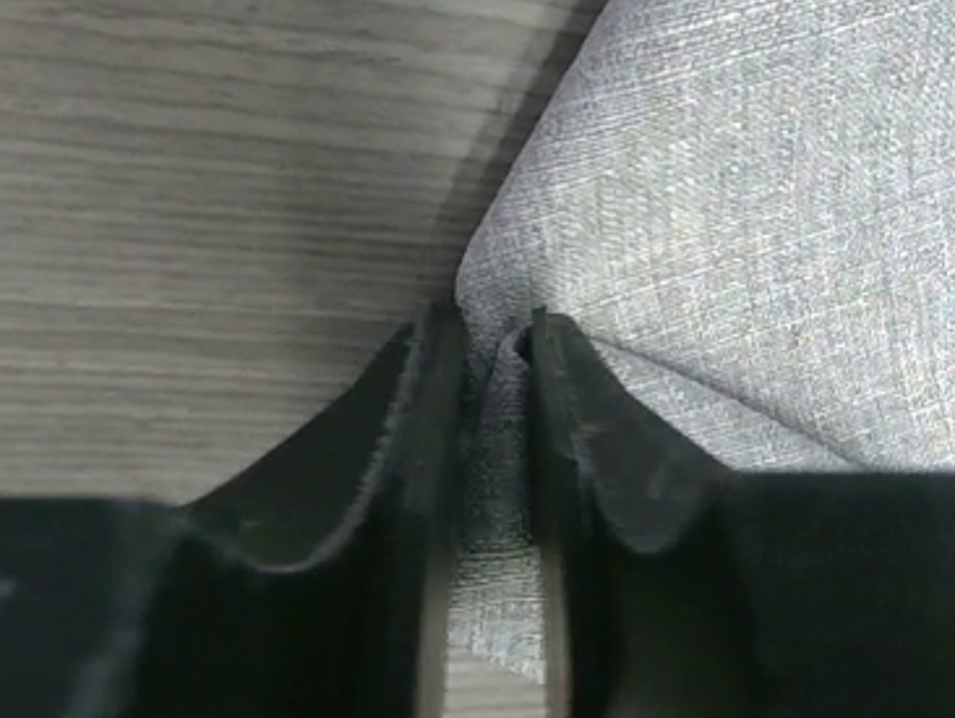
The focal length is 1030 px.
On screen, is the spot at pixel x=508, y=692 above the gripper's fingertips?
no
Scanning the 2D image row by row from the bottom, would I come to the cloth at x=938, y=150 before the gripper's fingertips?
no
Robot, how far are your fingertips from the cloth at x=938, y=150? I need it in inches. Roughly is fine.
3 inches
